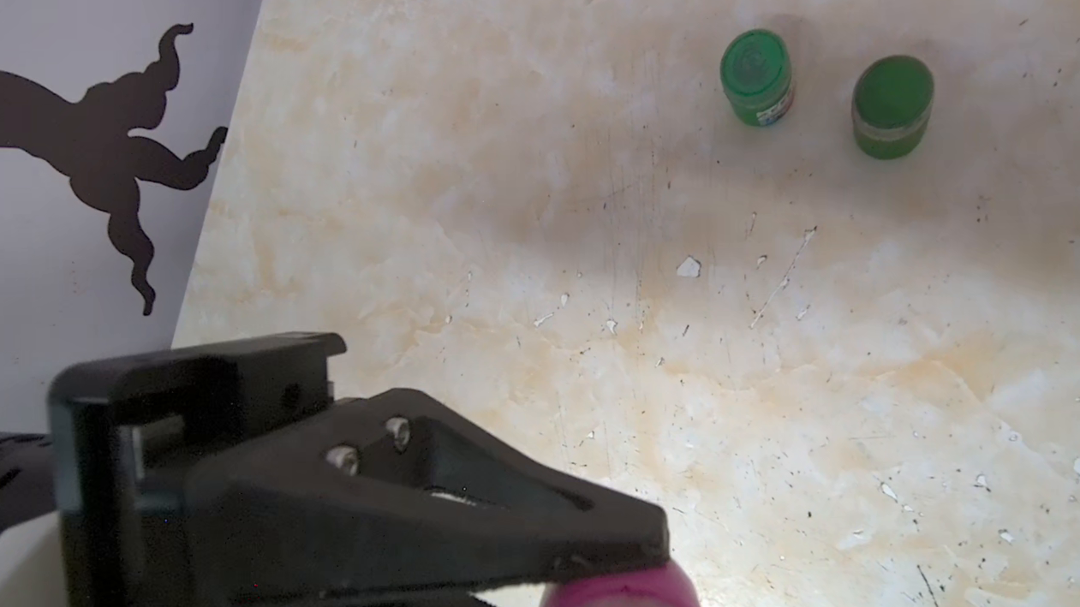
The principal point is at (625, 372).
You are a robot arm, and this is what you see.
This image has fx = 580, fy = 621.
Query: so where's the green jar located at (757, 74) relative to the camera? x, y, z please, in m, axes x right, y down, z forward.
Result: [0.070, -0.127, 0.282]
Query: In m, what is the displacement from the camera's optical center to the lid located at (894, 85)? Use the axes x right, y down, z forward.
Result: [0.123, -0.110, 0.253]
